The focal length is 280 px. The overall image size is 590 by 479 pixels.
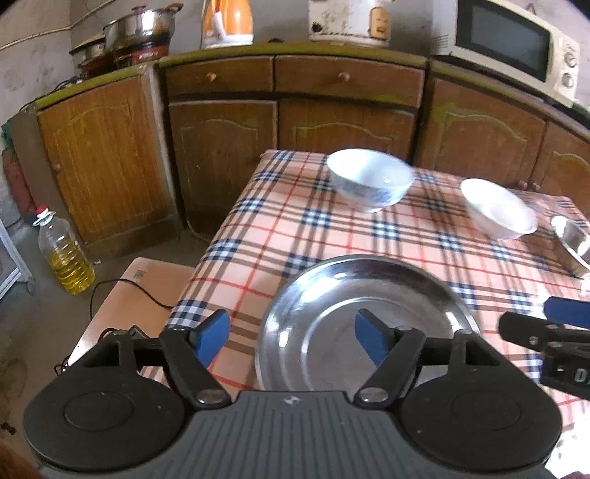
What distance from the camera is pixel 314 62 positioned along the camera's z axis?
555 millimetres

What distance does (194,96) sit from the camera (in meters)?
0.699

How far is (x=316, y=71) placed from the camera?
56.9cm

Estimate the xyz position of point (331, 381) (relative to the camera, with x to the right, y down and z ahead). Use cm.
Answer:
(3.3, 11.2, 21.8)

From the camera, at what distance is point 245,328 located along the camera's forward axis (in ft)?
0.817

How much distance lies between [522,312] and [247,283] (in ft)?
1.153

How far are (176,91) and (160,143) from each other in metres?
0.190

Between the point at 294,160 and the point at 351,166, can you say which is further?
the point at 294,160

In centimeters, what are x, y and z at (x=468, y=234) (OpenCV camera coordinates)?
(27.9, -2.8, 37.6)

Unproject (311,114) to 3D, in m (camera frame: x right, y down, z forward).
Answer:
(0.047, -0.367, 0.672)

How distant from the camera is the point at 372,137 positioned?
0.673 meters

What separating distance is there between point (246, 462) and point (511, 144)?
0.858 metres

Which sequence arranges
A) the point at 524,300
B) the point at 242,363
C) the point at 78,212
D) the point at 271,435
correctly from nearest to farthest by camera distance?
the point at 271,435
the point at 242,363
the point at 524,300
the point at 78,212

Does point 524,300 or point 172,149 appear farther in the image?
point 172,149

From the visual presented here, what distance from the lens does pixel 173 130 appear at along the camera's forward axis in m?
0.783

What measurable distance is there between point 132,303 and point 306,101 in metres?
0.626

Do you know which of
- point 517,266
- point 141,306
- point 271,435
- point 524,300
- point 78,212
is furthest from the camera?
point 78,212

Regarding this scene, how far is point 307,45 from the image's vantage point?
21.54 inches

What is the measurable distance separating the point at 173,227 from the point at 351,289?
914 millimetres

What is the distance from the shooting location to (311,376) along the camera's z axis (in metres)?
0.219

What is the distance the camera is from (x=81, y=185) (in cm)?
70.7

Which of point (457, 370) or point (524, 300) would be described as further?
point (524, 300)

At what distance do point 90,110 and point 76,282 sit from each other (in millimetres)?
609
